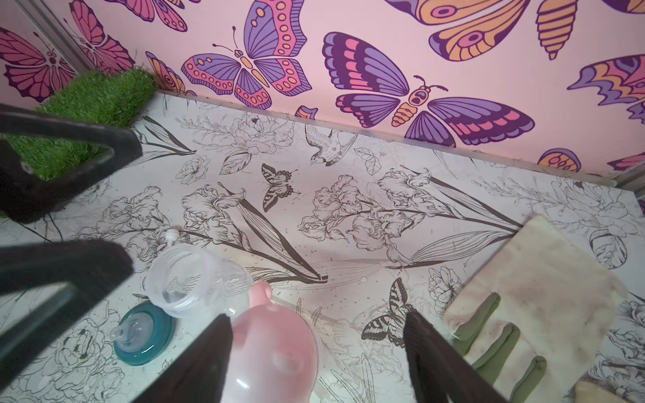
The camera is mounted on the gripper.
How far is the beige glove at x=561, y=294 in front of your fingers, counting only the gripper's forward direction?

153 millimeters.

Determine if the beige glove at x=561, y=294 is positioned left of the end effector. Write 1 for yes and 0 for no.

0

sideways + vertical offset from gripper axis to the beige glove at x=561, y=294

Right: 319 millimeters, then down: 151 millimeters.

